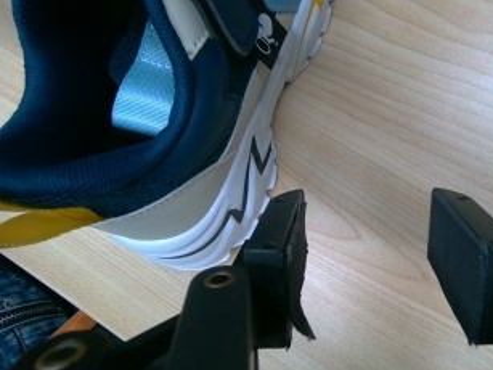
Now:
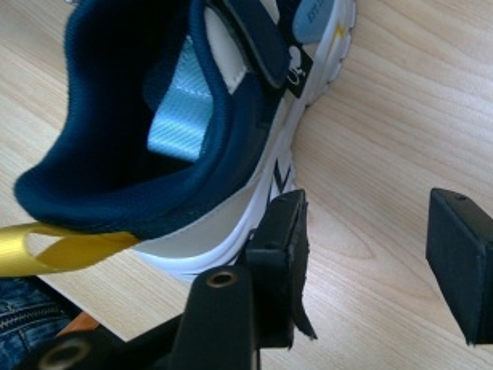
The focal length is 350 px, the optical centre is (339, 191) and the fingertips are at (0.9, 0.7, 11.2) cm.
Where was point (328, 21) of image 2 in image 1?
out of view
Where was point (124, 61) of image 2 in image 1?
[85, 34]
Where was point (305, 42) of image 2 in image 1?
[279, 11]
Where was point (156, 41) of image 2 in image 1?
[121, 13]
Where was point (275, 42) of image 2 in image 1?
[240, 7]
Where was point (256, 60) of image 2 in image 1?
[217, 24]
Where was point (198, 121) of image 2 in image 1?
[163, 93]
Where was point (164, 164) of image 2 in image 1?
[130, 140]
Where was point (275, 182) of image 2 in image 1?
[253, 161]
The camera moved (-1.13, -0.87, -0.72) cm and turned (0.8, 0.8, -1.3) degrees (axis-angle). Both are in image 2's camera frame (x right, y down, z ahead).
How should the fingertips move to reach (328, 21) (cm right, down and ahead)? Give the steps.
Match in image 1: out of view, so can't triangulate
Depth by eye ≈ 17.4 cm
Right of the camera = (x - centre x) × depth / focal length = (328 - 339) × 17.4 / 350 = -0.5 cm
Down from the camera = (y - centre y) × depth / focal length = (21 - 191) × 17.4 / 350 = -8.5 cm
From the fingertips = (right, down, depth) - fingertips = (-0.5, -8.5, 17.4) - (0.9, 0.7, 11.2) = (-1.4, -9.2, 6.2) cm
Is that point where the fingertips would close? no
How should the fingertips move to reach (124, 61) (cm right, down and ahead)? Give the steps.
Match in image 1: (85, 34)
Lens distortion: small
With the camera's turn undone = (85, 34) rotated by (-0.8, -0.8, 1.3) degrees = (83, 32)
Disparity in x = 83 - 124 = -41 px
Pixels from centre = 83 - 339 = -256 px
Depth = (focal length × move right - pixels from centre × move ahead) / disparity = (350 × (-1.13) - (-256) × (-0.72)) / (-41) = (-395.5 - 184.32) / (-41) = -579.82 / (-41) = 14.1 cm
Right of the camera = (x - centre x) × depth / focal length = (124 - 339) × 14.1 / 350 = -8.7 cm
Down from the camera = (y - centre y) × depth / focal length = (61 - 191) × 14.1 / 350 = -5.2 cm
From the fingertips = (right, down, depth) - fingertips = (-8.7, -5.2, 14.1) - (0.9, 0.7, 11.2) = (-9.6, -5.9, 2.9) cm
Is that point where the fingertips would close? no
